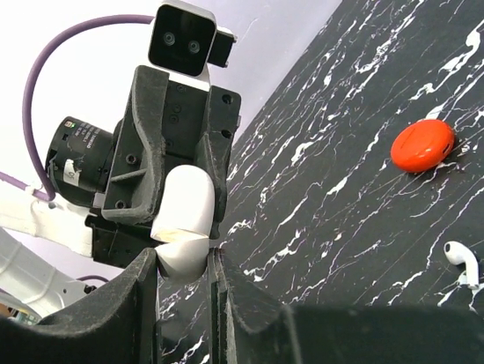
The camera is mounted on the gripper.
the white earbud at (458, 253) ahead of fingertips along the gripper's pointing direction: 4.1cm
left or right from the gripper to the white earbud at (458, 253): right
